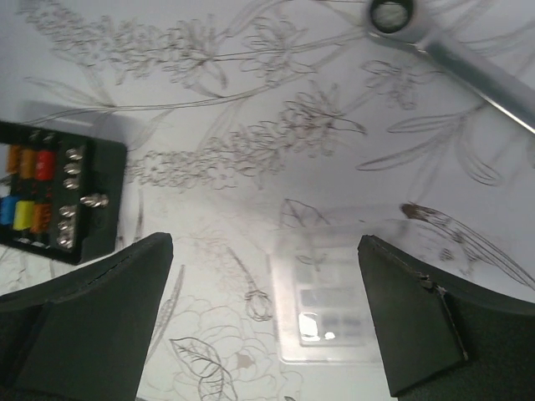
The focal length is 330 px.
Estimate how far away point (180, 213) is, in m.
0.232
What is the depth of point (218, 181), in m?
0.224
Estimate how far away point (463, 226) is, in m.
0.195
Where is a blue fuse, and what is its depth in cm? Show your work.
Location: (8, 206)
Edge pixels: (4, 225), (12, 195)
Span in the image = sqrt((12 - 4)**2 + (225 - 195)**2) = 31 px
Actual span ~ 2.1 cm
Depth = focal length * actual span / span in the image = 330 * 2.1 / 31 = 22.4 cm
